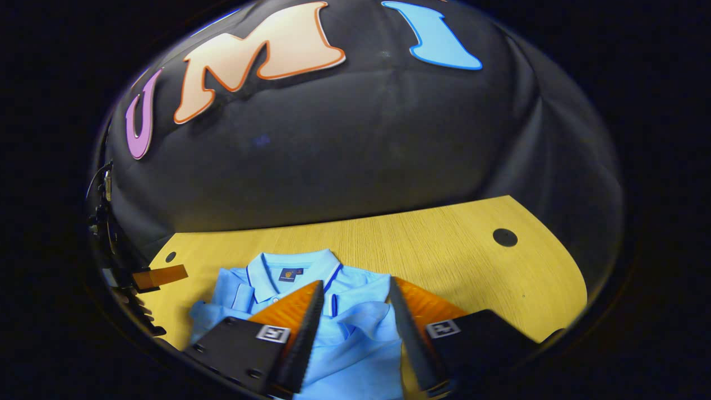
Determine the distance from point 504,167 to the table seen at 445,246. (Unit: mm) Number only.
320

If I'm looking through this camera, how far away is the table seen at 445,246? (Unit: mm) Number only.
270

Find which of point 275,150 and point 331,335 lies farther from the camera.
point 275,150

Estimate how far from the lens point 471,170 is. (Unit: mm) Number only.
334

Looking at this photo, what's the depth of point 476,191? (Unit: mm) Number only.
371

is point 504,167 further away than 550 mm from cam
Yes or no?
no

